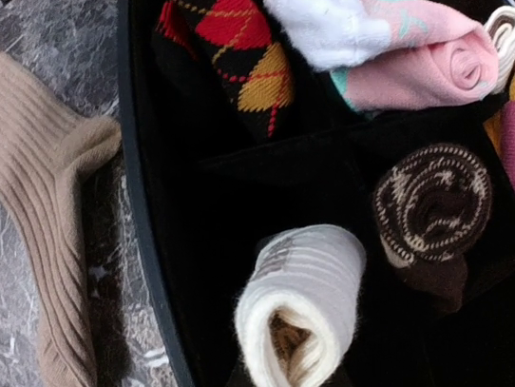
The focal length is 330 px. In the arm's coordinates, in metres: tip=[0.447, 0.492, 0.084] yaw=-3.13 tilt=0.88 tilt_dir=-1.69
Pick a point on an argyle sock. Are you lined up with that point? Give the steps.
Argyle sock: at (230, 27)
Going straight down, the gripper lands at: (288, 330)
Error right in the image ≈ -0.026 m
Error up in the image ≈ 0.110 m
Image right, in the arm's axes = (cos(yaw), sin(yaw)) = (cos(-3.13), sin(-3.13)) = (-1.000, -0.012)
Image up, in the arm's axes = (-sin(yaw), cos(yaw)) = (0.012, -1.000)
Move = error right × image right + error up × image up = -0.026 × (-1.000, -0.012) + 0.110 × (0.012, -1.000) = (0.027, -0.110) m
Goal = tip + move = (0.447, 0.492) + (0.027, -0.110) = (0.474, 0.382) m
Distance to move = √(0.027² + (-0.110)²) = 0.113 m
Lined up (within 0.02 m)? 0.113 ≥ 0.02, so no
